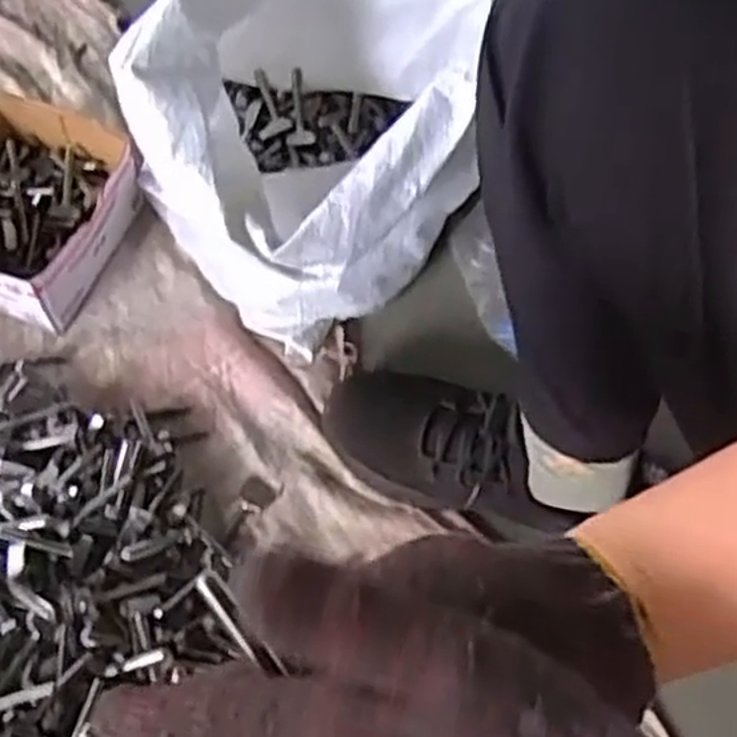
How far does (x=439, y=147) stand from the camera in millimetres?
549

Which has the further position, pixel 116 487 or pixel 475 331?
pixel 475 331

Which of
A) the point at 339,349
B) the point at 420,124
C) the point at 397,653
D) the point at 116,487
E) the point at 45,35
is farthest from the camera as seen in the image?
the point at 45,35

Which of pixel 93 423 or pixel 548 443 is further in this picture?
pixel 93 423

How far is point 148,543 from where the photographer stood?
64.2cm

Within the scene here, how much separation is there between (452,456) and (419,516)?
2.66 inches

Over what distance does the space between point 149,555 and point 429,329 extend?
0.272 m

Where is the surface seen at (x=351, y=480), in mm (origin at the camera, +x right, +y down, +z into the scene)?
(-13, 81, 698)

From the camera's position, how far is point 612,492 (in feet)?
1.963

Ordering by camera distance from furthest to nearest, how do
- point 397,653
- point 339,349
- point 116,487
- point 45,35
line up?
point 45,35
point 339,349
point 116,487
point 397,653

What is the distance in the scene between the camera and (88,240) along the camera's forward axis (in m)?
0.713

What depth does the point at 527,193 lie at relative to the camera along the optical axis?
0.409m

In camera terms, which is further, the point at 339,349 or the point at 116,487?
the point at 339,349

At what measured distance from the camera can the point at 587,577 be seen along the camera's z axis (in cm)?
29.5

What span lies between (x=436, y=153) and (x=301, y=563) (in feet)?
1.111

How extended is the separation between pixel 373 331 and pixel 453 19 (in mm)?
243

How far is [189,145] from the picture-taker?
54.9 centimetres

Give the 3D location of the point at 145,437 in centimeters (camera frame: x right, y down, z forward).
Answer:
(-16.2, 5.0, 68.8)

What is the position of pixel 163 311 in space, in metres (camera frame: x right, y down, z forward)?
(-0.164, -0.046, 0.753)

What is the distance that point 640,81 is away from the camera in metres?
0.405

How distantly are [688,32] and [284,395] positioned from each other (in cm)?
41.1

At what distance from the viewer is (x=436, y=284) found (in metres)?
0.761

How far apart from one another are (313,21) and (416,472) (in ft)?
1.110
